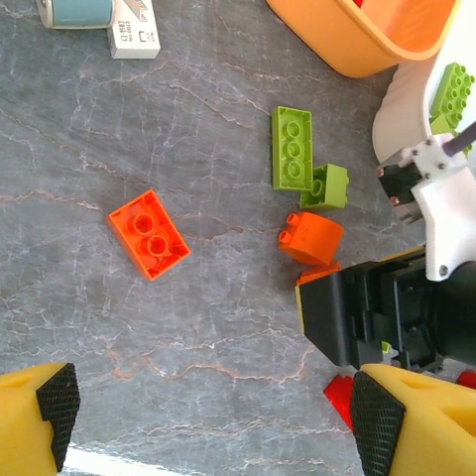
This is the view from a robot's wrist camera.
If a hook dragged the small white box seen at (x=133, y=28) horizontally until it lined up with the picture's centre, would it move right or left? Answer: right
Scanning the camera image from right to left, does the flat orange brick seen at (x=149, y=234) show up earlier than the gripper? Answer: no
